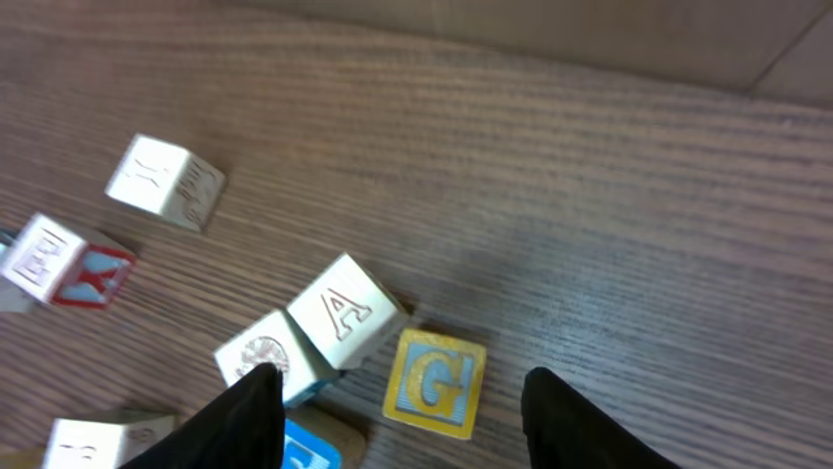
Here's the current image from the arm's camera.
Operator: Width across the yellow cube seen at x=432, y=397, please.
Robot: 29 millimeters
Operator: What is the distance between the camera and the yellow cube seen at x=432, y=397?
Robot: 136 millimeters
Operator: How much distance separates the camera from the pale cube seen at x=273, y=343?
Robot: 151 millimeters
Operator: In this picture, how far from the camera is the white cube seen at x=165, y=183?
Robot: 180 millimeters
